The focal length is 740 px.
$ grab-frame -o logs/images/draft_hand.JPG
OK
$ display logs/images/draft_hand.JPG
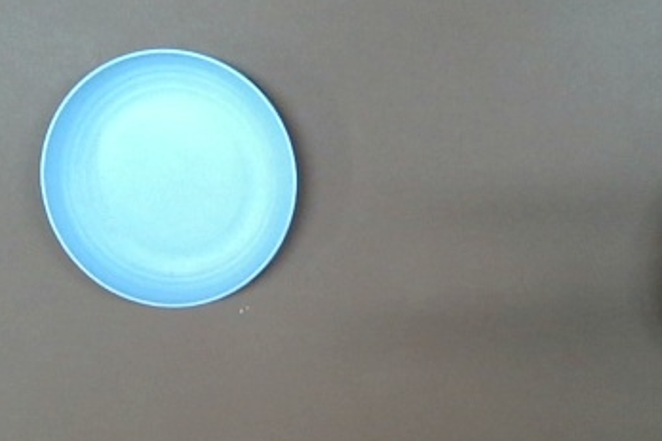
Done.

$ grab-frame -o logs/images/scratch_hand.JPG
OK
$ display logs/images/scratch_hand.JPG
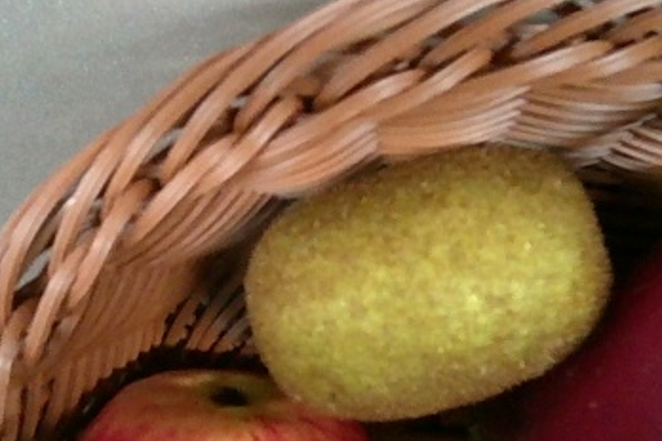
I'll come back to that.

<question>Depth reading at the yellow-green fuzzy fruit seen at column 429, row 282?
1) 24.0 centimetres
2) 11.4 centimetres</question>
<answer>2)</answer>
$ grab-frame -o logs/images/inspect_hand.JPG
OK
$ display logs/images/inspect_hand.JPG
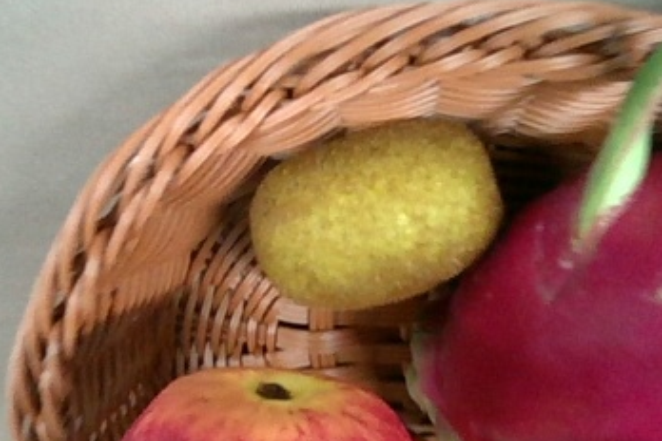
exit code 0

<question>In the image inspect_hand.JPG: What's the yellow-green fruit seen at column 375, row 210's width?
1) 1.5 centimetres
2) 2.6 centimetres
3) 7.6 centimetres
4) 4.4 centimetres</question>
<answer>4)</answer>
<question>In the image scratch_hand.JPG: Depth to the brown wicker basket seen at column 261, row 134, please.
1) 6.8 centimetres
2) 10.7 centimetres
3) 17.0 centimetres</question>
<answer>2)</answer>
